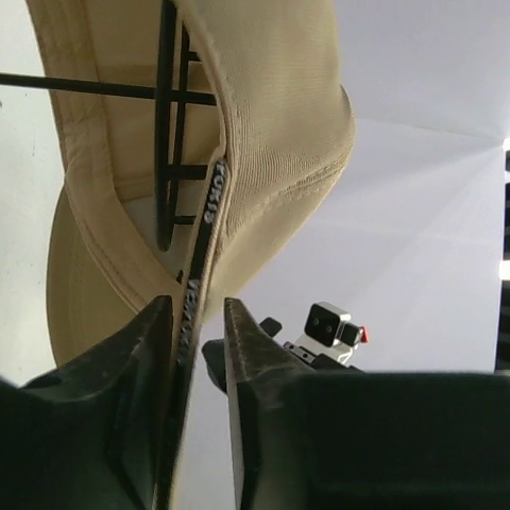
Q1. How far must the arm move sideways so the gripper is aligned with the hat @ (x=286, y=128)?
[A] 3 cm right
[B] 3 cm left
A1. A

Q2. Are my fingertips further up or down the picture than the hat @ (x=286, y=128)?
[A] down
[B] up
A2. A

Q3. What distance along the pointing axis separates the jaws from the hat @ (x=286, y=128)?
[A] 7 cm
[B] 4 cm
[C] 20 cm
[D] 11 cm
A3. B

